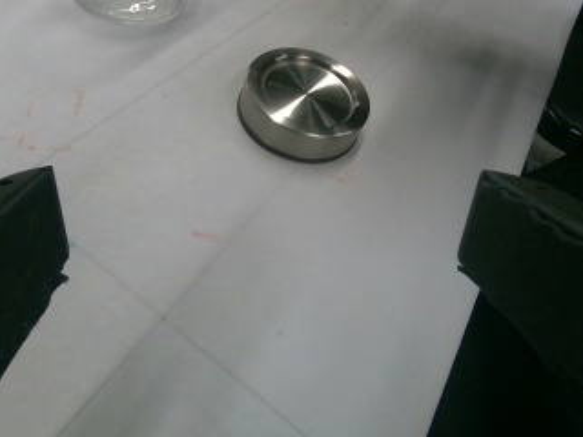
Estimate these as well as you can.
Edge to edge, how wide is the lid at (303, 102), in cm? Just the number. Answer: 6.8
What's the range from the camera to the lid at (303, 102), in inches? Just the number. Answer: 8.5
